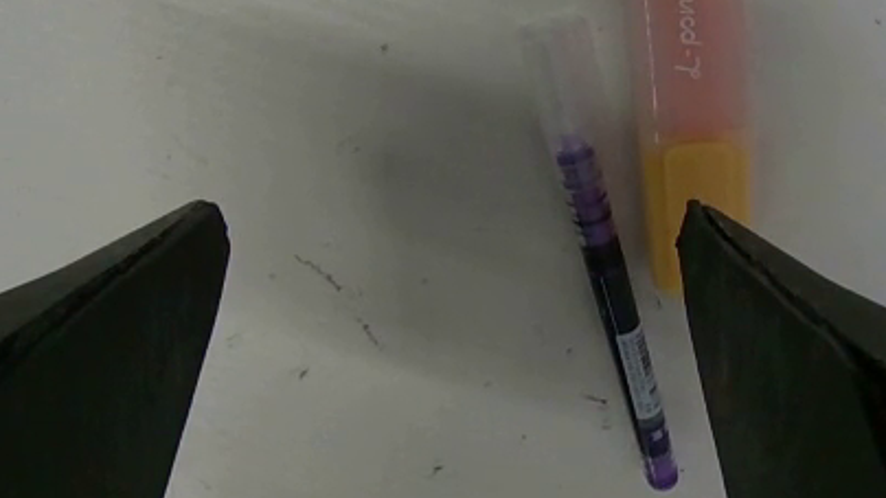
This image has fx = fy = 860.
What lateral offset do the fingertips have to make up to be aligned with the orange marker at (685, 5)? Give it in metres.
0.05 right
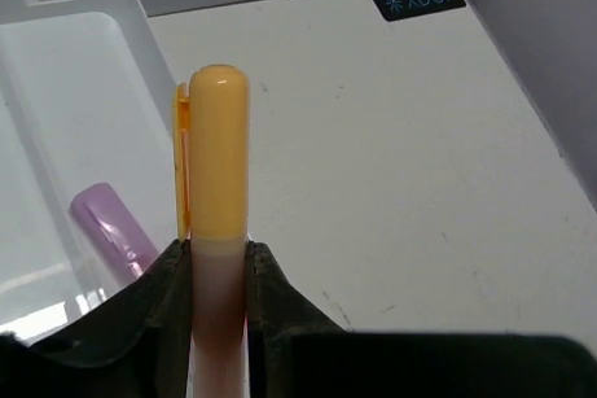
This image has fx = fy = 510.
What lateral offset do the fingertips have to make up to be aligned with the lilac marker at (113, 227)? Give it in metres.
0.06 left
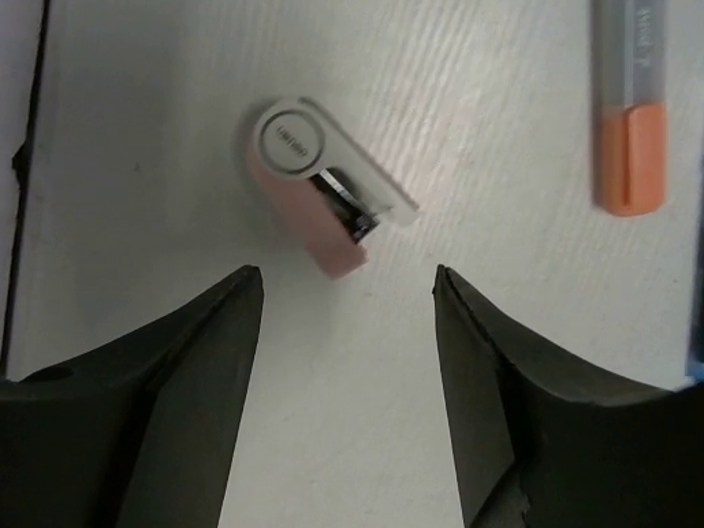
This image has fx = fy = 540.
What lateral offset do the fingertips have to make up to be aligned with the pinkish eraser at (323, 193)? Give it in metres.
0.01 left
